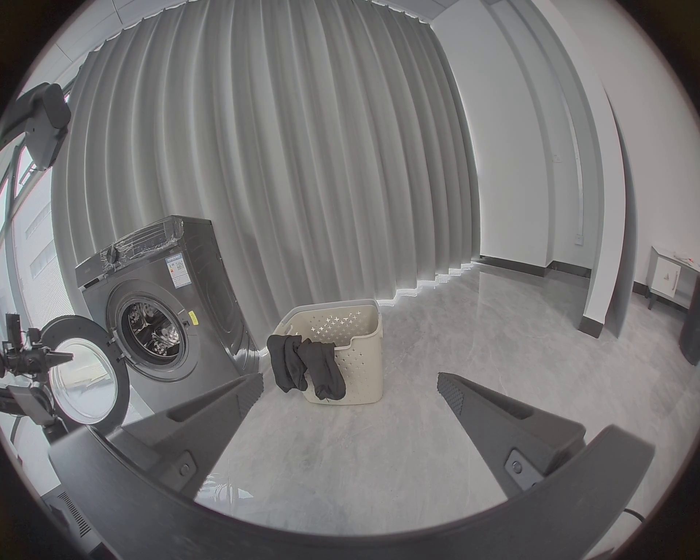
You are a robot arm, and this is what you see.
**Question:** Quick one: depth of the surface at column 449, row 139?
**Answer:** The camera is 51.5 inches from the surface at column 449, row 139.

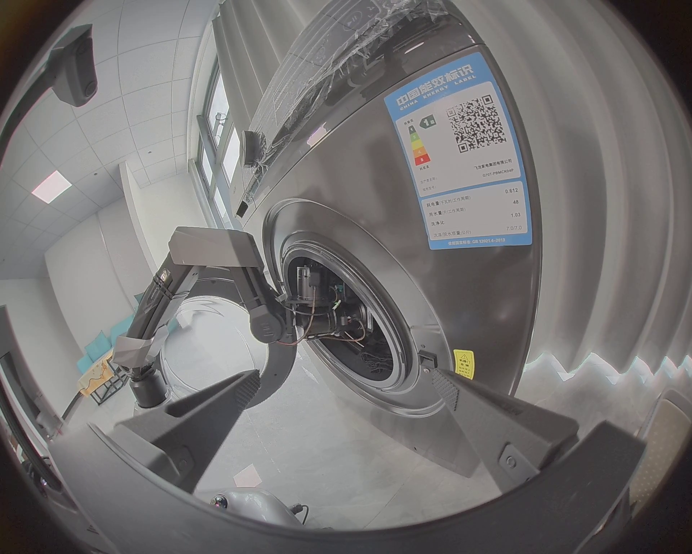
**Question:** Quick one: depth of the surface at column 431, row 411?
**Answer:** The camera is 9.1 inches from the surface at column 431, row 411.

